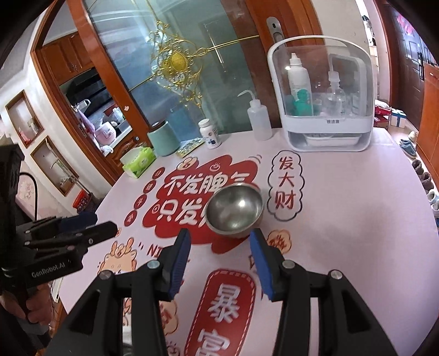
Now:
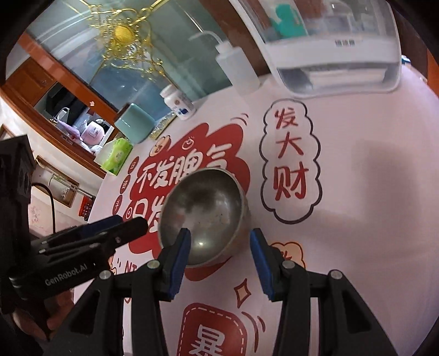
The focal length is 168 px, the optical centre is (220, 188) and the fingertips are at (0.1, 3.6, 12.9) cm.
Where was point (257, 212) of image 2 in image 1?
[264, 214]
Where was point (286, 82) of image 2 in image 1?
[290, 140]
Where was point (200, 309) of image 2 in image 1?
[222, 273]
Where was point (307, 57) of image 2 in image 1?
[308, 128]
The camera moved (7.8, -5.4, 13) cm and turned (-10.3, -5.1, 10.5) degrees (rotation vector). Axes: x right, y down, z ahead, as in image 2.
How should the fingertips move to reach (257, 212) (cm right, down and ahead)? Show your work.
In image 1: (264, 214)
Lens distortion: small
Without the rotation = (264, 214) rotated by (10.3, 5.1, -10.5) degrees = (281, 174)
Disparity in y = 174 - 212 = -38 px
Pixels from centre = 174 - 188 = -14 px
Depth = (focal length · move down - pixels from centre · move ahead) / disparity = (168 · (-5.4) - (-14) · 13) / (-38) = (-907.2 - (-182)) / (-38) = -725.2 / (-38) = 19.1 cm
Right of the camera = (x - centre x) · depth / focal length = (257 - 220) · 19.1 / 168 = 4.2 cm
Down from the camera = (y - centre y) · depth / focal length = (212 - 188) · 19.1 / 168 = 2.7 cm
From the fingertips = (right, down, depth) - fingertips = (4.2, 2.7, 19.1) - (0.1, 3.6, 12.9) = (4.1, -0.9, 6.2) cm
Is that point where the fingertips would close? no
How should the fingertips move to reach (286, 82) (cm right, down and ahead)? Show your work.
In image 1: (290, 140)
Lens distortion: too large to triangulate
Depth by eye ≈ 21.9 cm
Right of the camera ≈ 10.7 cm
Down from the camera ≈ -17.4 cm
From the fingertips = (right, down, depth) - fingertips = (10.7, -17.4, 21.9) - (0.1, 3.6, 12.9) = (10.6, -21.0, 9.0) cm
Is that point where the fingertips would close? no
